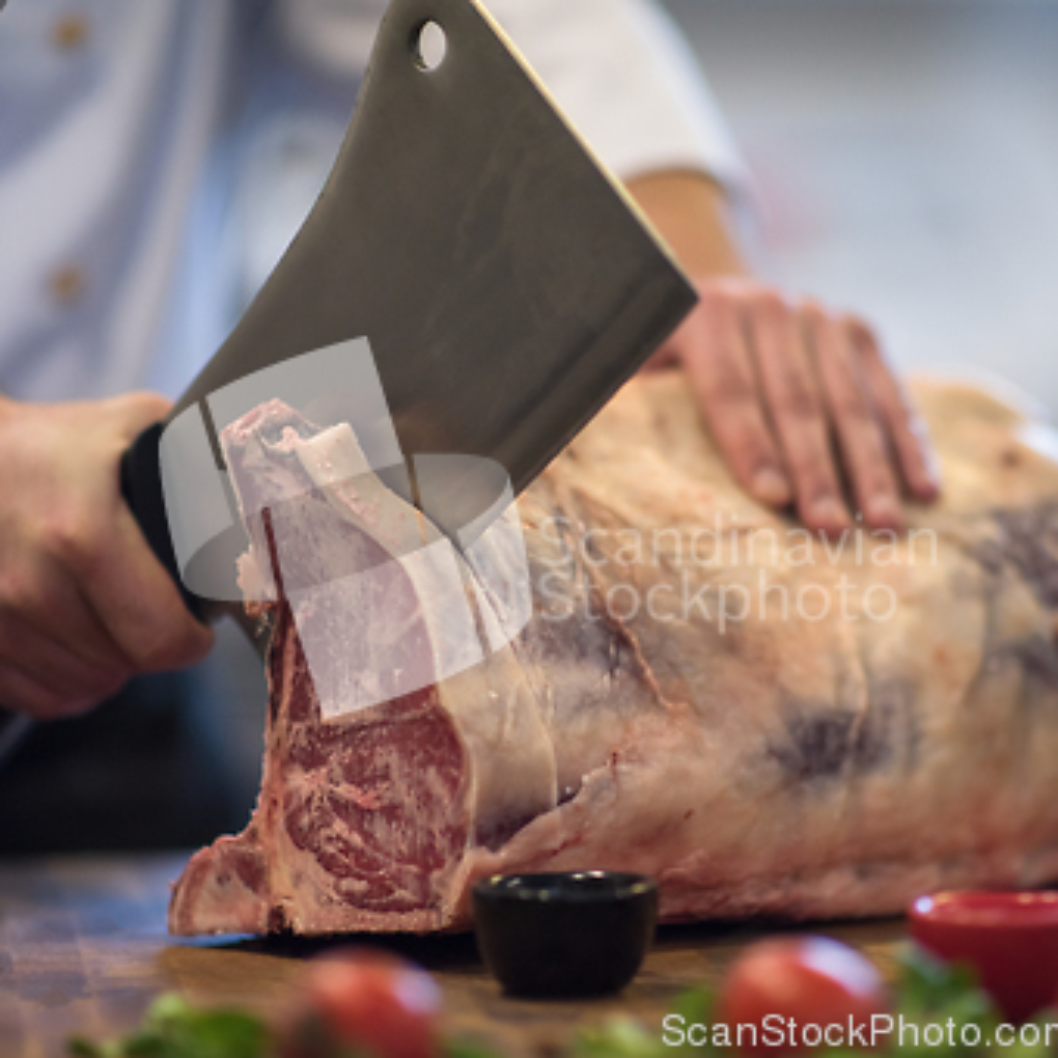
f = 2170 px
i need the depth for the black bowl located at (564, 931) around 86cm
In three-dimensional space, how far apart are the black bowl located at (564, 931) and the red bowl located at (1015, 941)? around 17cm
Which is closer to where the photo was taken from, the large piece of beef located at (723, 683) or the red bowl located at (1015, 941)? the red bowl
